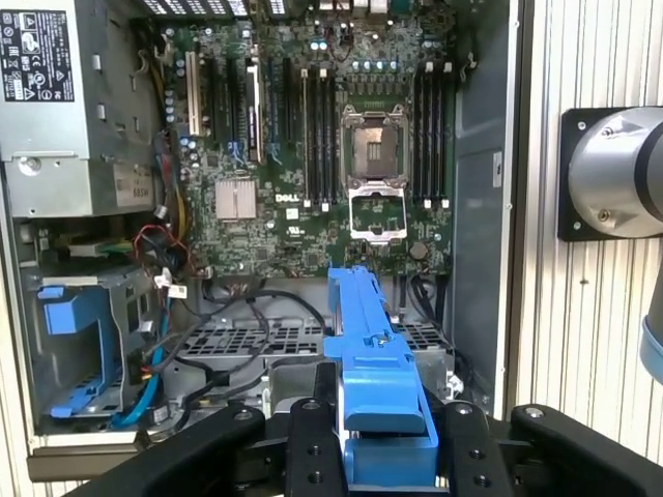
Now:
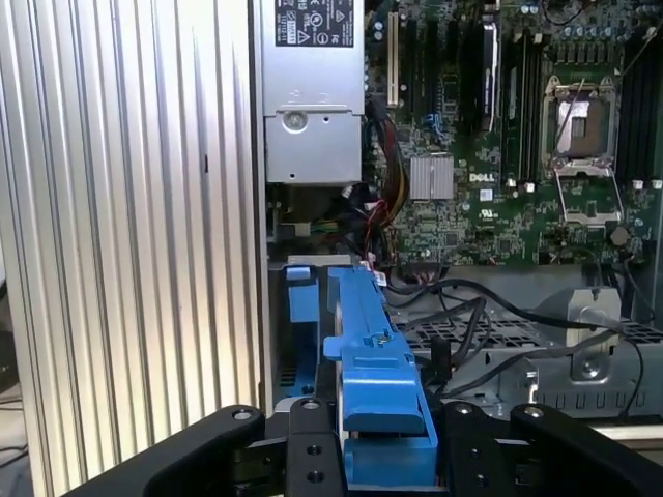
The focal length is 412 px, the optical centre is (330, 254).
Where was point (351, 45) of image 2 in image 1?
[72, 99]
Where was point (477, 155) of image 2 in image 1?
[281, 178]
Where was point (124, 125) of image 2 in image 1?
out of view
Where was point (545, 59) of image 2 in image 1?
[340, 90]
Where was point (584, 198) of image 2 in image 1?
[385, 215]
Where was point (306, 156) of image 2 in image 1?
[42, 195]
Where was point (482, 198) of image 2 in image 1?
[288, 216]
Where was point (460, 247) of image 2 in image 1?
[271, 261]
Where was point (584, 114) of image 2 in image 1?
[379, 139]
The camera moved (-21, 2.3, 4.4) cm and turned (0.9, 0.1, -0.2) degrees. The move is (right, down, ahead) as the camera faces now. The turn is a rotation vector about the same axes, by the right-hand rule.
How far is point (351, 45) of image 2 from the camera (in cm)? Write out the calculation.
Same point in image 1: (72, 99)
Lens distortion: small
With the camera's turn undone = (72, 99) rotated by (-0.9, -0.1, 0.2) degrees = (73, 105)
Shift in x = 73 - 351 = -278 px
Pixels from centre = 73 - 330 = -257 px
Depth = (focal length · move right - pixels from centre · move ahead) / shift = (412 · (-21) - (-257) · 4.4) / (-278) = (-8652 - (-1130.8)) / (-278) = -7521.2 / (-278) = 27.1 cm
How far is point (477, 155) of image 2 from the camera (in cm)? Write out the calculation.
Same point in image 1: (281, 178)
Lens distortion: small
With the camera's turn undone = (281, 178) rotated by (-0.9, -0.1, 0.2) degrees = (281, 184)
Shift in x = 281 - 477 = -196 px
Pixels from centre = 281 - 330 = -49 px
Depth = (focal length · move right - pixels from centre · move ahead) / shift = (412 · (-21) - (-49) · 4.4) / (-196) = (-8652 - (-215.6)) / (-196) = -8436.4 / (-196) = 43.0 cm
